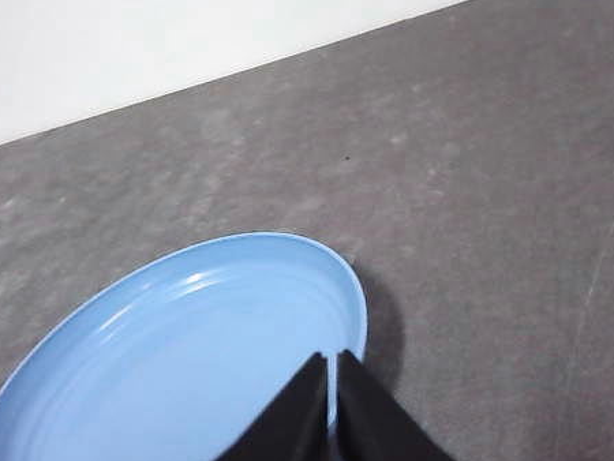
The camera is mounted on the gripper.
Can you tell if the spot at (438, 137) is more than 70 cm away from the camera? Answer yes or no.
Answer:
No
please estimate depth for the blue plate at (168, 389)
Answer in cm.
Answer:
~31.3 cm
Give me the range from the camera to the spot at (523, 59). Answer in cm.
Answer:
~49.2 cm
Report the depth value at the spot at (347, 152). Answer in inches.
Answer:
~18.5 in
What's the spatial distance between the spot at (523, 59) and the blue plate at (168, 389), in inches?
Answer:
~14.7 in
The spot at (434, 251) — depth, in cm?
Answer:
~33.4 cm
